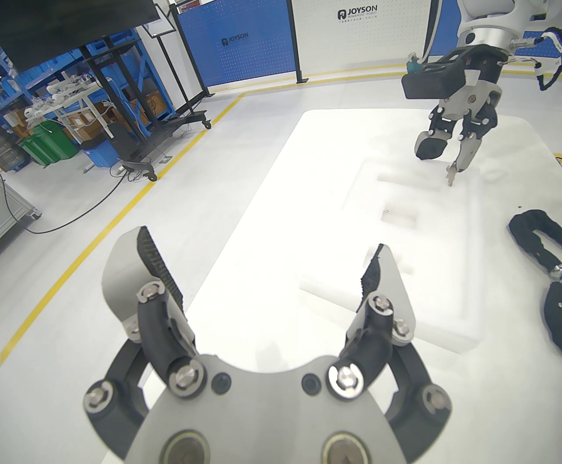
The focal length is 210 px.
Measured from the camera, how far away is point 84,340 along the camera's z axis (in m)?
1.022

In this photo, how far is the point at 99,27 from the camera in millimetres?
1413

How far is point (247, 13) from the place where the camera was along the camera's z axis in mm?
2368

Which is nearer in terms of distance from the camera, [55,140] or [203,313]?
[203,313]

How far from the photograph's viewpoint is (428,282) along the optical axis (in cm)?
24.1

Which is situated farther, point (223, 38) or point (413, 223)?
point (223, 38)

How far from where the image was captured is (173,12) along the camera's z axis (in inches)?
100.20

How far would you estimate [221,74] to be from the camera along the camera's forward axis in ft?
9.990

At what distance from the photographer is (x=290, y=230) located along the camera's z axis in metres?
0.372

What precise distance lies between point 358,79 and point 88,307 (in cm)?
332.8

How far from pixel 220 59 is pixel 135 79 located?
1.262 meters

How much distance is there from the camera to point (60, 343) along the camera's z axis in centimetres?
103.6

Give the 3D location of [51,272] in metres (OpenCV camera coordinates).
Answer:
(-1.584, 0.264, 1.429)

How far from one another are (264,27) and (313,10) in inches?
24.10

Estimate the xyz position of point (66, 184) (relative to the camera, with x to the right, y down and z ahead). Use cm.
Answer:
(-251.5, -63.9, 245.6)

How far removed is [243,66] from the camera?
2857mm

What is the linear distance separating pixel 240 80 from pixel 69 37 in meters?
2.199

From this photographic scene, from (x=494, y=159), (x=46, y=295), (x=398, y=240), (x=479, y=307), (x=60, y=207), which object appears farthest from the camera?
(x=60, y=207)

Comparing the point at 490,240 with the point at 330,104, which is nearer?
the point at 490,240

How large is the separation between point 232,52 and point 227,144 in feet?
5.840

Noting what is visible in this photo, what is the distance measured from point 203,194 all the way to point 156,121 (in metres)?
1.321

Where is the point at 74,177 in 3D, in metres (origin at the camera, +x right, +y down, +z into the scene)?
(-2.461, -0.743, 2.525)

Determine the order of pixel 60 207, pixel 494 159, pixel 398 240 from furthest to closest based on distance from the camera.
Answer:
1. pixel 60 207
2. pixel 494 159
3. pixel 398 240
